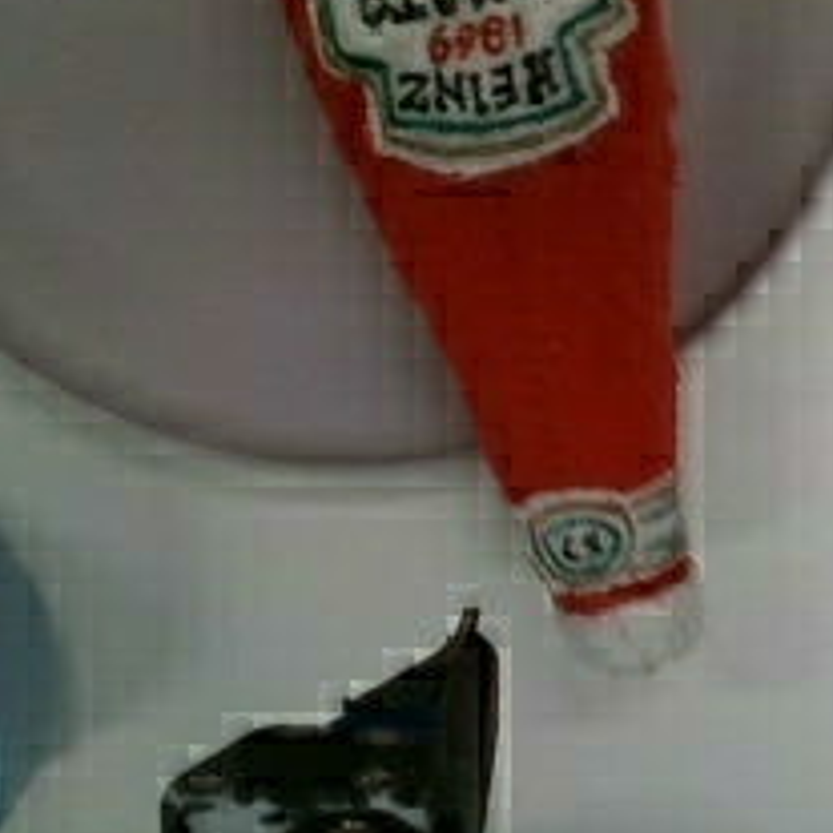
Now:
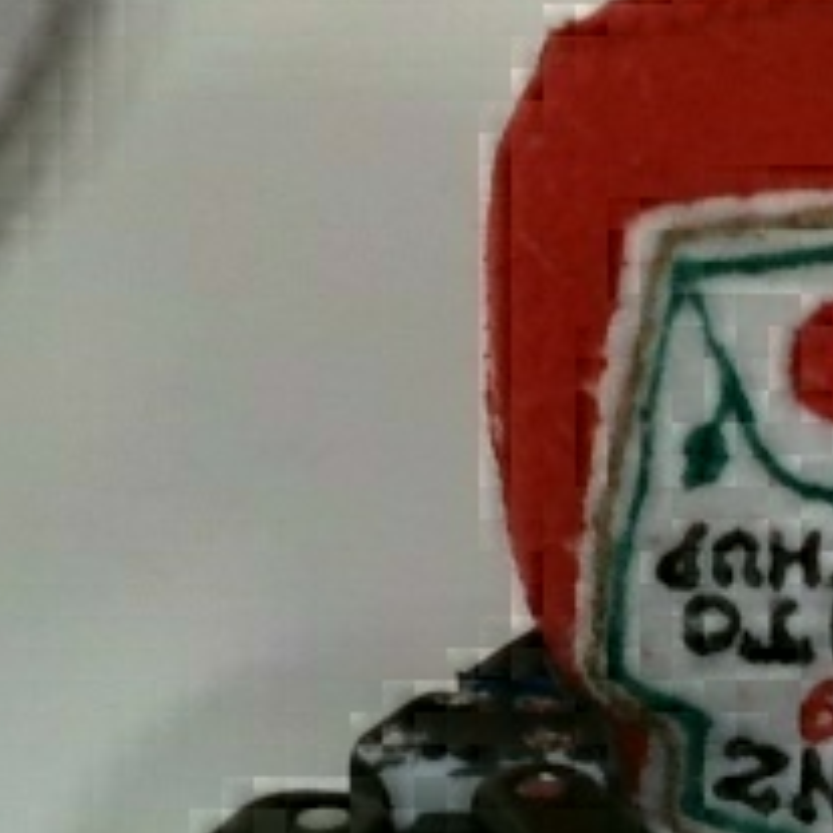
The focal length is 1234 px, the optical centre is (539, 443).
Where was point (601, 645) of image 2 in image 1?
moved
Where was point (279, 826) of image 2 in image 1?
on the gripper
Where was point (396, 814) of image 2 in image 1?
on the gripper
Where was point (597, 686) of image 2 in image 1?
on the gripper
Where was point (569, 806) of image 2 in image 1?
on the gripper
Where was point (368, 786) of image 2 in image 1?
on the gripper
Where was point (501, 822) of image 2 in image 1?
on the gripper
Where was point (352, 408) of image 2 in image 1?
out of view
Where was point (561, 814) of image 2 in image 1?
on the gripper
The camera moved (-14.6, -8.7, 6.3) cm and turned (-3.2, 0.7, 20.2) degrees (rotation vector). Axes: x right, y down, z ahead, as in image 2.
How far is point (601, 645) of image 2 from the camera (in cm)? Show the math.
Match in image 1: it moved, so can't triangulate
Depth by eye ≈ 14.4 cm
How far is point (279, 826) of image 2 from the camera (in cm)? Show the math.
Match in image 1: it moves with the camera, so can't triangulate
Depth by eye ≈ 10.3 cm
